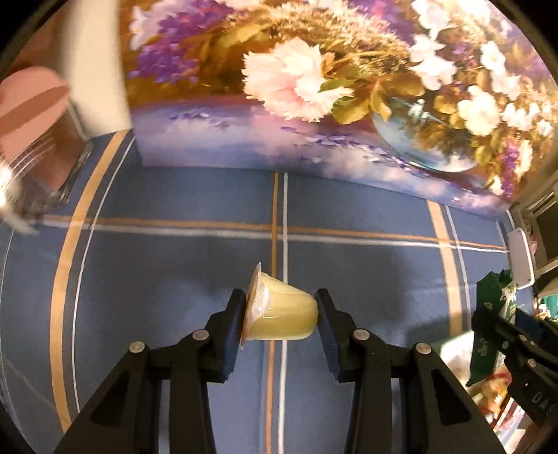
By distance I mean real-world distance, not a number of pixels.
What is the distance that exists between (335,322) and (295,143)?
0.159 m

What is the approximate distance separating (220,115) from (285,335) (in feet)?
0.566

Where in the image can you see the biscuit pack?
(489,305)

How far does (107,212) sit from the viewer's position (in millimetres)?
170

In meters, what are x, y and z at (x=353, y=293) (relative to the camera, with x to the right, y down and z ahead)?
(0.065, 0.047, 0.173)

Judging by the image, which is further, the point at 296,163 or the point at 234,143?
the point at 296,163

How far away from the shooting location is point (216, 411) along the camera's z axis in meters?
0.121

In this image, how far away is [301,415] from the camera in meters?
0.128

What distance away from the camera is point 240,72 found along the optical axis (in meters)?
0.126

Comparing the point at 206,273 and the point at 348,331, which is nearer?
the point at 348,331

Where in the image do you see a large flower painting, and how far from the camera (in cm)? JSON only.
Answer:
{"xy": [314, 87], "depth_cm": 13.7}

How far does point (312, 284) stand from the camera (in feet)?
0.565

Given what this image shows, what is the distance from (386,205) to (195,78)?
0.741 feet

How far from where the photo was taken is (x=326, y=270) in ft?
0.585

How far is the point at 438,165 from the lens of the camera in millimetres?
185

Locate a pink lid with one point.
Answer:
[31, 139]

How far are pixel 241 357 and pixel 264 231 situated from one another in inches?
4.16

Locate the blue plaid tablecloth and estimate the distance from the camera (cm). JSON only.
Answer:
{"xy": [157, 272], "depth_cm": 15.8}

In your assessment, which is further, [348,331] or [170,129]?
[170,129]

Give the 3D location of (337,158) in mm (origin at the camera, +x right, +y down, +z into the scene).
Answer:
(58, -79, 195)

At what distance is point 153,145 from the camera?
17.6 cm

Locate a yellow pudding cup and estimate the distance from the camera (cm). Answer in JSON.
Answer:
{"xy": [284, 316], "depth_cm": 9.3}
